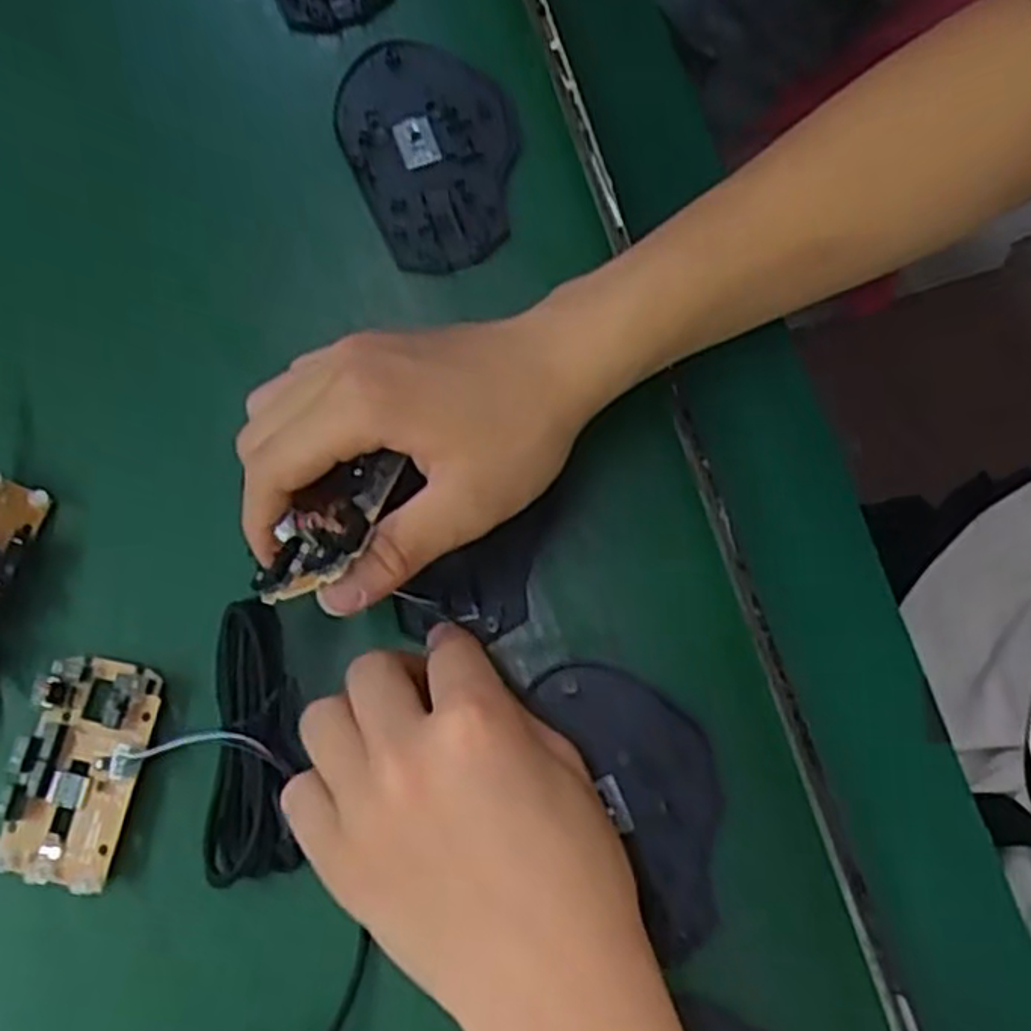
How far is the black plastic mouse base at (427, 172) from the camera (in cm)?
41.6
